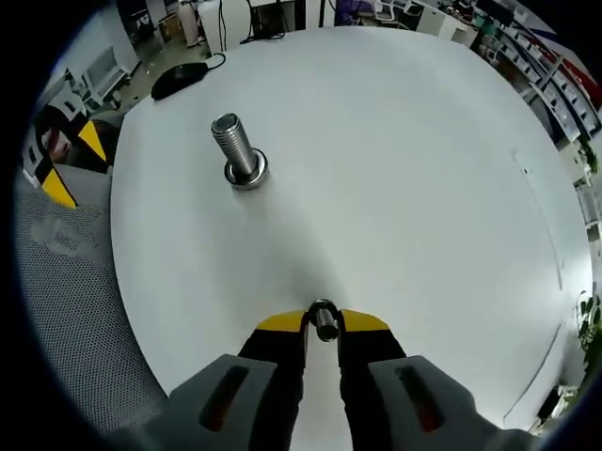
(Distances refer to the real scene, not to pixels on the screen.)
Operator: Please give distance of the spot at (463,182) from the spot at (314,392). Use a full sentence.
Robot: The direct distance between the spot at (463,182) and the spot at (314,392) works out to 25.8 centimeters.
Operator: Please give distance of the spot at (372,210) from the spot at (354,236). Use a full sentence.
Robot: The direct distance between the spot at (372,210) and the spot at (354,236) works out to 2.8 centimeters.
Operator: Please give distance of the spot at (404,203) from the spot at (276,152). Use a full sentence.
Robot: The direct distance between the spot at (404,203) and the spot at (276,152) works out to 12.9 centimeters.
Operator: Has the spot at (404,203) got more than 30 centimeters of space between it and the camera? Yes or no?
Robot: no
Operator: Has the spot at (372,210) got more than 6.7 centimeters of space between it and the camera? Yes or no?
Robot: yes
Operator: Looking at this photo, what's the depth of the spot at (256,301)? Use a full sentence.
Robot: The camera is separated from the spot at (256,301) by 14.0 centimeters.
Operator: Find the distance between the spot at (276,152) and the camera. Use a full sentence.
Robot: In camera coordinates, the spot at (276,152) has a depth of 17.8 centimeters.
Operator: From where the camera is, is the spot at (463,182) the more distant one compared to the spot at (314,392)? Yes or no?
Robot: yes
